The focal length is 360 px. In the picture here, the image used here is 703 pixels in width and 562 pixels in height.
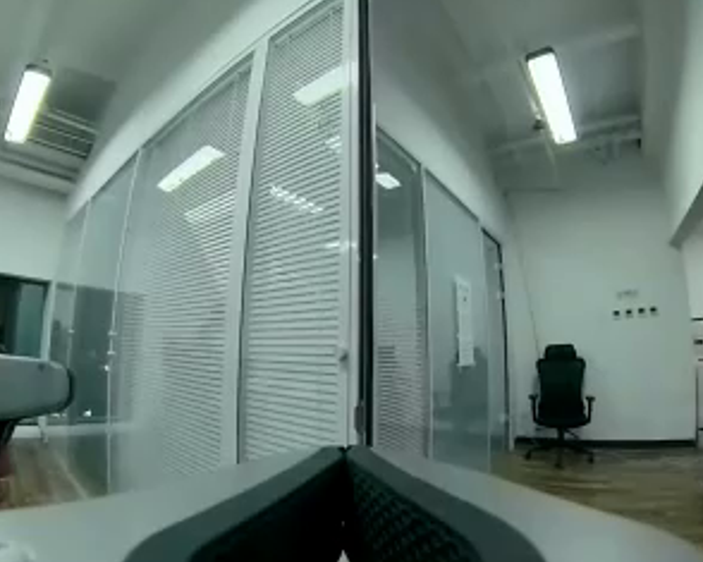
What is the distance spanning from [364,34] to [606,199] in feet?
11.80

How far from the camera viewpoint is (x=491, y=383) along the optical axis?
2.85 metres

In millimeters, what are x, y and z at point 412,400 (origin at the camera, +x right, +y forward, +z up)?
(308, 1772, -608)

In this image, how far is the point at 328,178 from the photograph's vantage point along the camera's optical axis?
913 millimetres

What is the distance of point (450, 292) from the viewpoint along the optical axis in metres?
2.31

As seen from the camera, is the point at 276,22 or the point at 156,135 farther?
the point at 156,135

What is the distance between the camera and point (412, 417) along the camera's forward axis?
1747 millimetres

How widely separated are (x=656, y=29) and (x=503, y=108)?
1.65 meters

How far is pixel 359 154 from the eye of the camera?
0.84 meters

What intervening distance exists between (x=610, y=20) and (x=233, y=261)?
126.55 inches

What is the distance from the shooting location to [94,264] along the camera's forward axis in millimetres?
2269

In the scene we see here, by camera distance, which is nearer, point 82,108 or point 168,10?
point 168,10

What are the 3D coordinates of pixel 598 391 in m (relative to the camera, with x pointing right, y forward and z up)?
(2.448, 3.101, -1.102)

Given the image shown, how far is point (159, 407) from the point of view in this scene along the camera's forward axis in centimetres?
131.4

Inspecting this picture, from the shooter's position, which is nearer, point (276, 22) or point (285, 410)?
point (285, 410)

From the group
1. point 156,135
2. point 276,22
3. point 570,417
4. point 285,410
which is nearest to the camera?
point 285,410

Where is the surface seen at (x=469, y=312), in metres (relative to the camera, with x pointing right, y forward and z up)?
(0.871, 2.580, -0.230)

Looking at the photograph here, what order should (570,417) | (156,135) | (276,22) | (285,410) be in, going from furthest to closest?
(570,417)
(156,135)
(276,22)
(285,410)

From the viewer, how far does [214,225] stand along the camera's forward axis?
1.27 meters

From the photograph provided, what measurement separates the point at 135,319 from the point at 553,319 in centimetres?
369.3

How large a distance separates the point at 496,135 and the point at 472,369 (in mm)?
2565

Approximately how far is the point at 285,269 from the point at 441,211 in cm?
165.4

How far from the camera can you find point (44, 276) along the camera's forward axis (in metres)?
3.41
